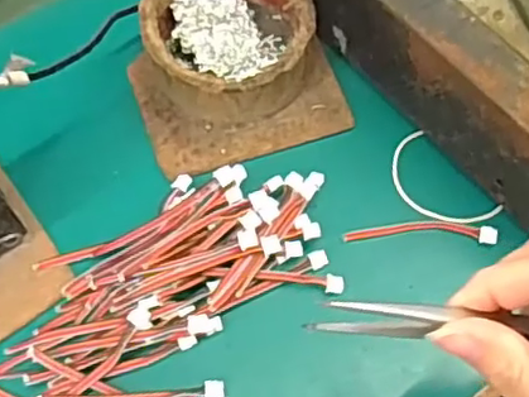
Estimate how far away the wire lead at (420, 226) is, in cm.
36.2
